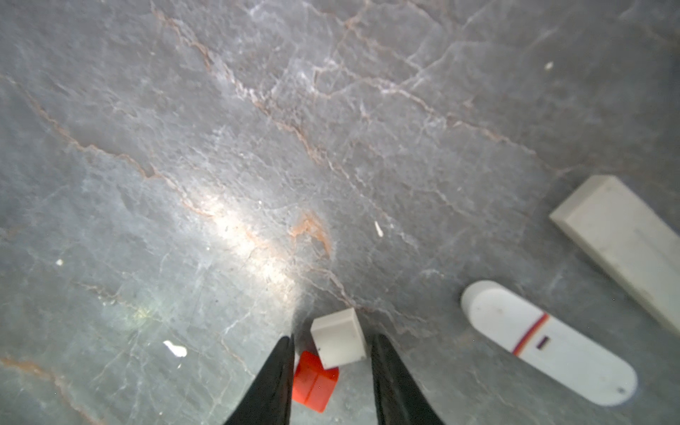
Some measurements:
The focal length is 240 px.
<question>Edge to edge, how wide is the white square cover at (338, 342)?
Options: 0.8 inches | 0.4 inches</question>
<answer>0.8 inches</answer>
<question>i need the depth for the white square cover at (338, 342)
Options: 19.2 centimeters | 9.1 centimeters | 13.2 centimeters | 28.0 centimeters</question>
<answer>9.1 centimeters</answer>
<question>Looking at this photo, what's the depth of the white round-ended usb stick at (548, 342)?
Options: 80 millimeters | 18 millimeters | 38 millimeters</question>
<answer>80 millimeters</answer>
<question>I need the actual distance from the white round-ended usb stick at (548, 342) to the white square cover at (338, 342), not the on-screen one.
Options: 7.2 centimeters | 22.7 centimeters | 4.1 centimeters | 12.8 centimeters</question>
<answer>7.2 centimeters</answer>
